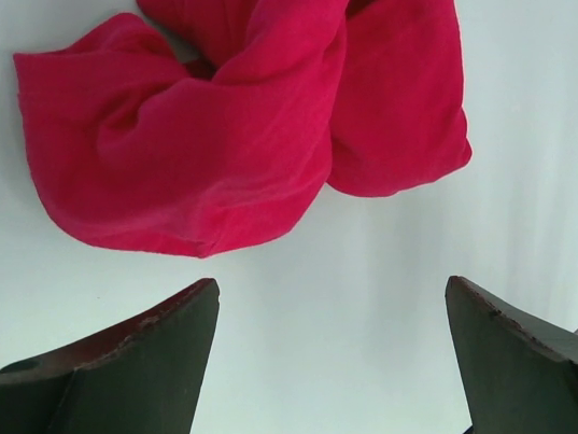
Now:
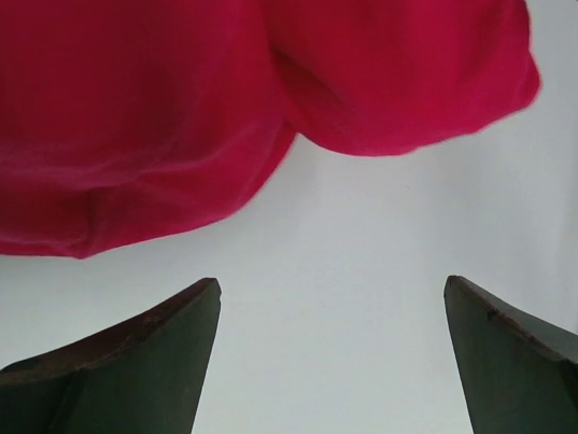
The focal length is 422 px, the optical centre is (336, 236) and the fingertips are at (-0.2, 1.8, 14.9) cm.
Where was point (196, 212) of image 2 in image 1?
[270, 230]
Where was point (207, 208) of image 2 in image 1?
[276, 228]
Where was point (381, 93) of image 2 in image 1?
[386, 156]
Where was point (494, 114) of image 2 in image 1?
[445, 171]
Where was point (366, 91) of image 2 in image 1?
[378, 155]
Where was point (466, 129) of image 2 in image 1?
[429, 179]
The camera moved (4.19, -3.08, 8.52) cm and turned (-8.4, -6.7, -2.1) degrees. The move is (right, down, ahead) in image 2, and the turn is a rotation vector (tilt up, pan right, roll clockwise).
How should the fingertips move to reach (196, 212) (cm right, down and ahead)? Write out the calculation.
Match in image 1: (270, 230)
Lens distortion: small
With the camera's turn undone = (270, 230) rotated by (8.4, 6.7, 2.1) degrees = (321, 166)
Disparity in x = 321 - 196 = 125 px
Pixels from centre = 321 - 336 = -15 px
Depth = (focal length * move right - pixels from centre * move ahead) / disparity = (422 * 4.19 - (-15) * 8.52) / 125 = (1768.18 - (-127.8)) / 125 = 1895.98 / 125 = 15.2 cm
Right of the camera = (x - centre x) * depth / focal length = (196 - 336) * 15.2 / 422 = -5.0 cm
Down from the camera = (y - centre y) * depth / focal length = (212 - 236) * 15.2 / 422 = -0.9 cm
Offset = (right, down, depth) - fingertips = (-5.0, -0.9, 15.2) - (-0.2, 1.8, 14.9) = (-4.8, -2.7, 0.3) cm
Between the fingers? no
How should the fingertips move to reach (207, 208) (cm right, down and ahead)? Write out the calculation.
Match in image 1: (276, 228)
Lens distortion: small
With the camera's turn undone = (276, 228) rotated by (8.4, 6.7, 2.1) degrees = (327, 165)
Disparity in x = 327 - 207 = 120 px
Pixels from centre = 327 - 336 = -9 px
Depth = (focal length * move right - pixels from centre * move ahead) / disparity = (422 * 4.19 - (-9) * 8.52) / 120 = (1768.18 - (-76.68)) / 120 = 1844.86 / 120 = 15.4 cm
Right of the camera = (x - centre x) * depth / focal length = (207 - 336) * 15.4 / 422 = -4.7 cm
Down from the camera = (y - centre y) * depth / focal length = (208 - 236) * 15.4 / 422 = -1.0 cm
Offset = (right, down, depth) - fingertips = (-4.7, -1.0, 15.4) - (-0.2, 1.8, 14.9) = (-4.5, -2.8, 0.5) cm
Between the fingers? no
